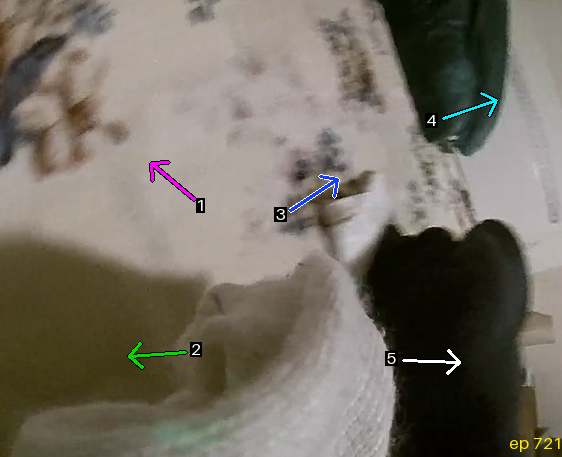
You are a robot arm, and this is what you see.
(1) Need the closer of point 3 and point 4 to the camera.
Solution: Point 3 is in front.
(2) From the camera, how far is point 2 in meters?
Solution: It's 0.195 meters away.
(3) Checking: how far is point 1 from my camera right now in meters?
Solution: That's 0.244 meters.
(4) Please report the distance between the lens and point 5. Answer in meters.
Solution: Around 0.341 meters.
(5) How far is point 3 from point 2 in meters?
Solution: roughly 0.314 meters
